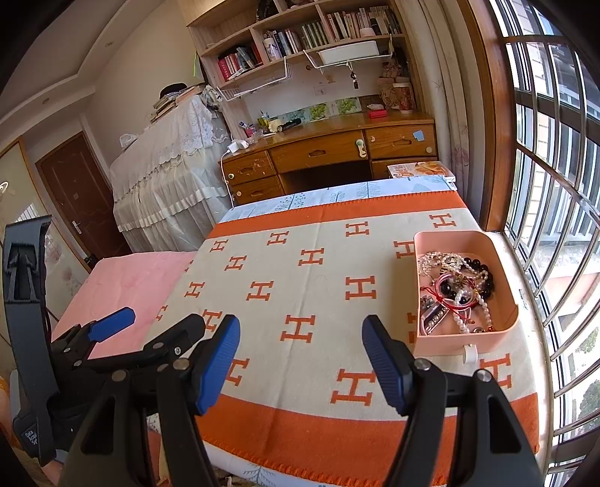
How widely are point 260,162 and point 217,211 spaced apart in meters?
0.443

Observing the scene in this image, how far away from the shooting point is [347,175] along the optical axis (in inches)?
44.22

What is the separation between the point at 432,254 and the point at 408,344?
15.2cm

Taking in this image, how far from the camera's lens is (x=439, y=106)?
2.235ft

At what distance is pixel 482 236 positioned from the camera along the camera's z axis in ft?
0.871

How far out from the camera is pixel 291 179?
1264mm

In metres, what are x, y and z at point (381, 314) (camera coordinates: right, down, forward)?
(0.108, 0.076, 0.289)

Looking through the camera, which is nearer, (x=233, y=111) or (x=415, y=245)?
(x=415, y=245)

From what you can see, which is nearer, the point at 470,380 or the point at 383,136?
the point at 470,380

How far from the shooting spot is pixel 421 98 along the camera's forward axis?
2.784 feet

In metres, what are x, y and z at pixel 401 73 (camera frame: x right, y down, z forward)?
(0.586, -1.080, 0.919)

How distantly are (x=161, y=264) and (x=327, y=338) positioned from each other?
0.900 m

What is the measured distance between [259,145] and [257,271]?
993 mm

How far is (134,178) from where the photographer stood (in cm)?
151.2

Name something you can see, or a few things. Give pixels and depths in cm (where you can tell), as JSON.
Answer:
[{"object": "barred window", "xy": [555, 225]}, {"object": "pink open box", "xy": [504, 285]}, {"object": "orange-and-cream H-pattern blanket", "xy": [300, 285], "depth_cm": 37.9}]

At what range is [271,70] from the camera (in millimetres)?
1063

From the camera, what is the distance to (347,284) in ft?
1.144

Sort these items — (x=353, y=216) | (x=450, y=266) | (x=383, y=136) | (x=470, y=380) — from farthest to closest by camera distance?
(x=383, y=136) > (x=353, y=216) > (x=450, y=266) > (x=470, y=380)
